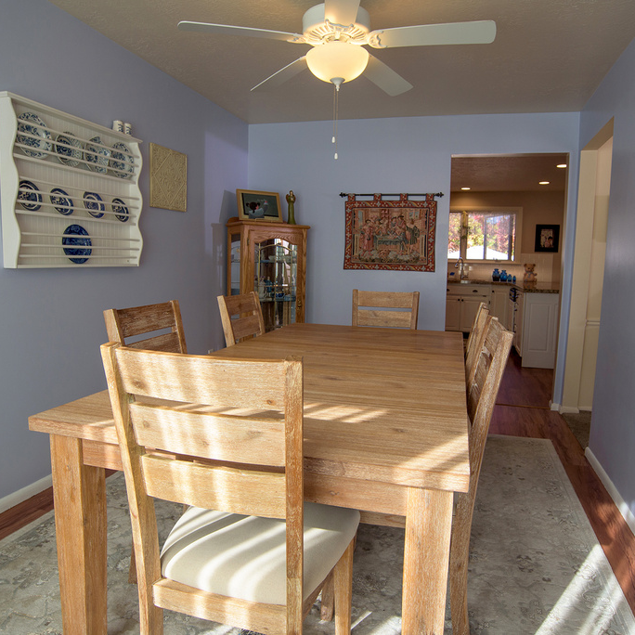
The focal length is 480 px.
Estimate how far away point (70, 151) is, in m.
2.46
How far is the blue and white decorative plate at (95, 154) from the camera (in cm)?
267.2
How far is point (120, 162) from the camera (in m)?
2.87
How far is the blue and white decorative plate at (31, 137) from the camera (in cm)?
227.3
